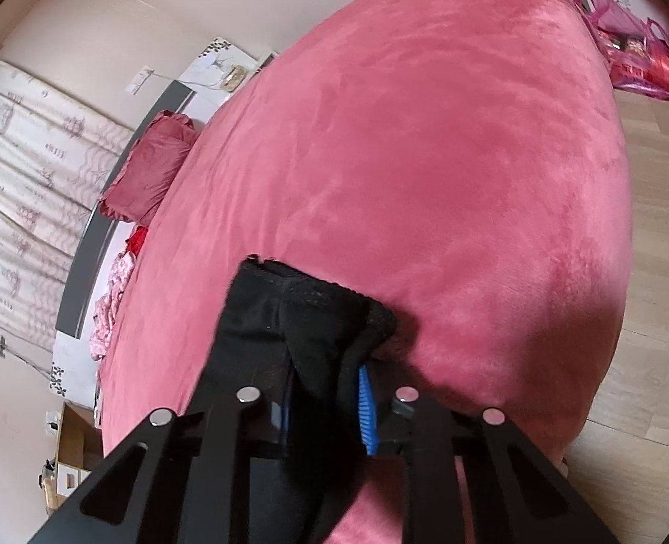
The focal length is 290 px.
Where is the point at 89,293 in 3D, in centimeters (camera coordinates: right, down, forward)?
(-158.4, 14.4, 135.9)

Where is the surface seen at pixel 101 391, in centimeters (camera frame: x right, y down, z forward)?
(-148.7, 77.5, 127.6)

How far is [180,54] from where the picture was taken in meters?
1.419

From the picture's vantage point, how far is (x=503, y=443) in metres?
0.057

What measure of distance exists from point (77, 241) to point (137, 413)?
1.564 meters

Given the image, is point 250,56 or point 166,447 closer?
point 166,447

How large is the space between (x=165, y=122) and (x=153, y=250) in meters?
1.042

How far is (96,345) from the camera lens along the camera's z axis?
1.175 m

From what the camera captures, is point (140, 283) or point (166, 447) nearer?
point (166, 447)

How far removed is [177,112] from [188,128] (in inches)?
7.57

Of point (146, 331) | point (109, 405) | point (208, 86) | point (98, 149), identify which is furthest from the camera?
point (208, 86)

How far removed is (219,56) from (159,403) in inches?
81.77

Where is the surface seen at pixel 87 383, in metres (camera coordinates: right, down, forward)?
(-1.760, 0.810, 1.367)

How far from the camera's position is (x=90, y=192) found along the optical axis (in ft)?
4.216

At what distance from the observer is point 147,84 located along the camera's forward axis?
4.476ft

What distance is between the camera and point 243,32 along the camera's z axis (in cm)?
140.5

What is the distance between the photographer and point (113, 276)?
137.1 centimetres

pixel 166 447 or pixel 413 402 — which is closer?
pixel 166 447

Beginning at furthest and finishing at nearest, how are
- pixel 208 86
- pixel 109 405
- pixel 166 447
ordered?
pixel 208 86
pixel 109 405
pixel 166 447

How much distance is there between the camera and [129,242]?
1336 millimetres

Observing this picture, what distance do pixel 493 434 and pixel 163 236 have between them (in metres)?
1.058

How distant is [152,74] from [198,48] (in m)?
0.395

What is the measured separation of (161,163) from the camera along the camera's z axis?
1397mm
